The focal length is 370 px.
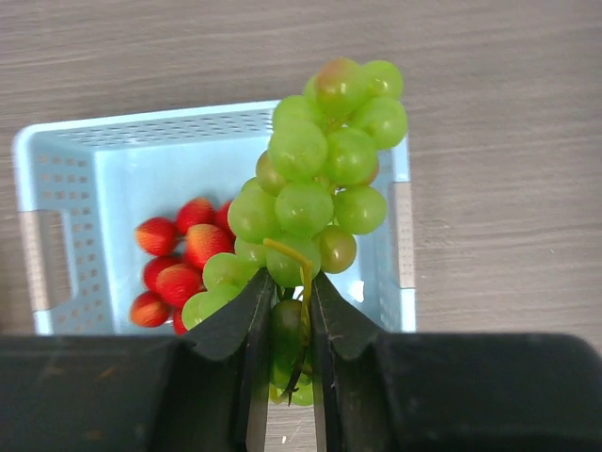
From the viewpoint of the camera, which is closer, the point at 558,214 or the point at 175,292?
the point at 175,292

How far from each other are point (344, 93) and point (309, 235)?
50mm

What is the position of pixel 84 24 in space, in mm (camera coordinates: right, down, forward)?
(-205, -198, 353)

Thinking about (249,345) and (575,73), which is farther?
(575,73)

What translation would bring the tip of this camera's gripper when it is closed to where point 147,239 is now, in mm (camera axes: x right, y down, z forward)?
(-129, -10, 175)

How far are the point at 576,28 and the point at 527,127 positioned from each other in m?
0.10

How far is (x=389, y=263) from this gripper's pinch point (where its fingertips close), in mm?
170

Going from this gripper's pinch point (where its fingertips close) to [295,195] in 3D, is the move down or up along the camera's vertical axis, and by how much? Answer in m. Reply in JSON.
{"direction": "up", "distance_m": 0.029}

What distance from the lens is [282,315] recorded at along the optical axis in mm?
117

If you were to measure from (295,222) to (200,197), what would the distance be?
236 millimetres

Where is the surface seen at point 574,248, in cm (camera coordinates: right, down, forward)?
(26.5, 1.7, 34.8)

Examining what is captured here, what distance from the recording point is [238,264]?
143mm

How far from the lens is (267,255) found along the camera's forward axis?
0.13m

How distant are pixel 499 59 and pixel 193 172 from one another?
30.6 cm

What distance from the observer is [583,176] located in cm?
34.3

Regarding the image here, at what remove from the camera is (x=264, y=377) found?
93 mm

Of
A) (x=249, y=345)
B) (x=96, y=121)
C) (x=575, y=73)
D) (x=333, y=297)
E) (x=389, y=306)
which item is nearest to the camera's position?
(x=249, y=345)

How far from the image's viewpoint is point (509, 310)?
35.6 cm

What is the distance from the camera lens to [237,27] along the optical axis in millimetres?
346

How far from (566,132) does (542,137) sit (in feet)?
0.07

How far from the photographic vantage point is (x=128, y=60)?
0.35 metres

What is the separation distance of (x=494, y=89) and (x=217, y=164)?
0.27m

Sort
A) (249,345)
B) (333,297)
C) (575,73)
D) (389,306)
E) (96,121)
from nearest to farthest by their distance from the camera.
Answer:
(249,345) < (333,297) < (96,121) < (389,306) < (575,73)

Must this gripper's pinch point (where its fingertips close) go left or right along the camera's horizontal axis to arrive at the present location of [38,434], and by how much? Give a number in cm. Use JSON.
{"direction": "left", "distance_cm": 1.8}

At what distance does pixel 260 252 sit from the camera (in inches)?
5.36

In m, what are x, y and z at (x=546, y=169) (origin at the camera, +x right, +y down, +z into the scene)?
(0.235, -0.058, 0.344)
